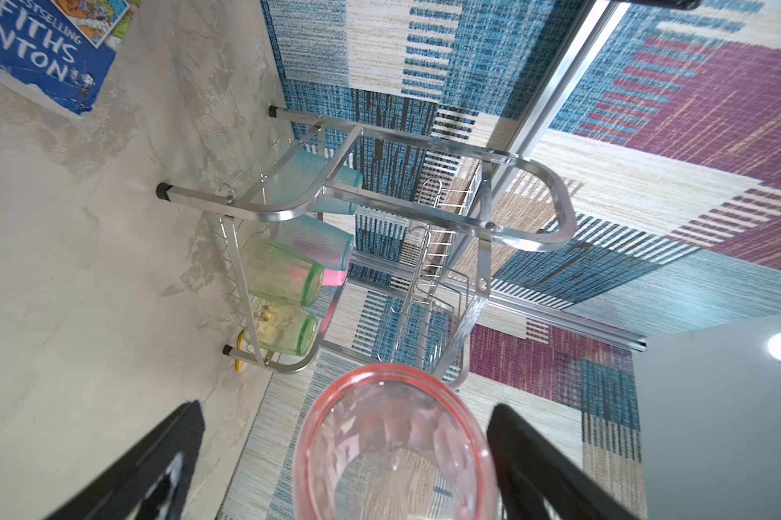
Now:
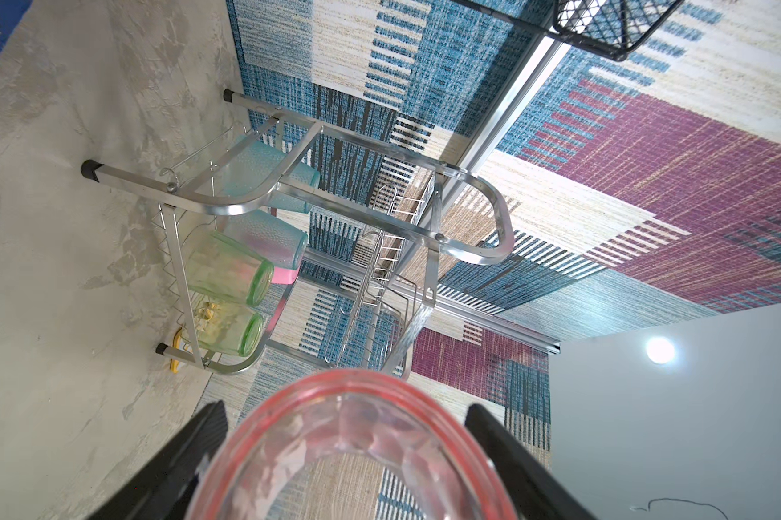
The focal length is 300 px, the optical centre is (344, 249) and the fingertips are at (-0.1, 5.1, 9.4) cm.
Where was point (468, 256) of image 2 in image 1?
[524, 244]
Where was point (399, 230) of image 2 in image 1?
[446, 222]
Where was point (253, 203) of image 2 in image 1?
[301, 207]
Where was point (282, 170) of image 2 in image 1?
[326, 174]
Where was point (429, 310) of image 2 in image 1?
[483, 302]
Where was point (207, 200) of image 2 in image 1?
[260, 208]
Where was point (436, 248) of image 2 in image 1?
[487, 237]
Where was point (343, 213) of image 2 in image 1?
[387, 211]
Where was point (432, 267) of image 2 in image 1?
[484, 257]
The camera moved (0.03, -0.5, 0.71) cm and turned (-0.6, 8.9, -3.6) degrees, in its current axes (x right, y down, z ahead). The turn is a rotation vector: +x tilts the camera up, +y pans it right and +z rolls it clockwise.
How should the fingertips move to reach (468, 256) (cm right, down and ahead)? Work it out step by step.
In image 1: (524, 244)
Lens distortion: small
Without the rotation = (524, 244) rotated by (0.6, -8.9, 3.6) degrees = (466, 250)
Shift in y = 250 − 256 = -6 px, too small to triangulate
Depth ≈ 30.4 cm
Right of the camera = (x − centre x) × depth ÷ focal length = (468 − 344) × 30.4 ÷ 300 = 12.6 cm
Down from the camera = (y − centre y) × depth ÷ focal length = (256 − 249) × 30.4 ÷ 300 = 0.7 cm
From the fingertips = (right, down, depth) − fingertips = (12.6, 0.7, 30.4) − (-0.1, 5.1, 9.4) = (12.7, -4.4, 21.0) cm
Between the fingers? no
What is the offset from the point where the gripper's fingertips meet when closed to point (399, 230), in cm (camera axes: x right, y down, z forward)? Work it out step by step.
In image 1: (446, 222)
Lens distortion: small
Without the rotation = (446, 222) rotated by (0.6, -8.9, 3.6) degrees = (398, 225)
Shift in y = 225 − 230 = -5 px, too small to triangulate
Depth ≈ 30.4 cm
Right of the camera = (x − centre x) × depth ÷ focal length = (399 − 344) × 30.4 ÷ 300 = 5.6 cm
Down from the camera = (y − centre y) × depth ÷ focal length = (230 − 249) × 30.4 ÷ 300 = -1.9 cm
From the fingertips = (right, down, depth) − fingertips = (5.6, -1.9, 30.4) − (-0.1, 5.1, 9.4) = (5.7, -7.0, 21.0) cm
Between the fingers? no
